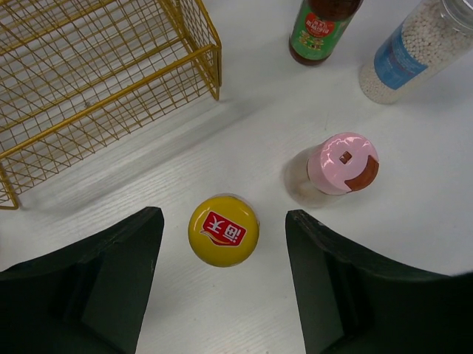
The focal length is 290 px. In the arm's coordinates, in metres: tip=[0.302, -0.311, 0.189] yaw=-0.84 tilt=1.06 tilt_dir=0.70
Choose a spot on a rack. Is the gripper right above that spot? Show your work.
Rack: pixel (92, 69)
Going straight down, the gripper lands at: (222, 214)
Gap right in the image ~ -0.146 m
Gap up in the image ~ 0.170 m
Image right, in the arm's axes = (cos(yaw), sin(yaw)) = (cos(-0.84), sin(-0.84)) = (0.667, -0.745)
Image up, in the arm's axes = (-sin(yaw), cos(yaw)) = (0.745, 0.667)
Move = gap right * image right + gap up * image up = -0.146 * (0.667, -0.745) + 0.170 * (0.745, 0.667) = (0.029, 0.222) m
Goal = tip + move = (0.302, -0.311) + (0.029, 0.222) = (0.331, -0.089) m
Distance to move = sqrt(0.029**2 + 0.222**2) = 0.224 m
Lined up (within 0.02 m)? 0.224 >= 0.02, so no
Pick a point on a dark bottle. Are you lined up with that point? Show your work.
Dark bottle: pixel (322, 21)
Going straight down, the gripper lands at: (222, 214)
Gap right in the image ~ 0.092 m
Gap up in the image ~ 0.185 m
Image right, in the arm's axes = (cos(yaw), sin(yaw)) = (cos(-0.84), sin(-0.84)) = (0.667, -0.745)
Image up, in the arm's axes = (-sin(yaw), cos(yaw)) = (0.745, 0.667)
Move = gap right * image right + gap up * image up = 0.092 * (0.667, -0.745) + 0.185 * (0.745, 0.667) = (0.199, 0.055) m
Goal = tip + move = (0.302, -0.311) + (0.199, 0.055) = (0.501, -0.256) m
Distance to move = sqrt(0.199**2 + 0.055**2) = 0.206 m
Lined up (within 0.02 m)? 0.206 >= 0.02, so no
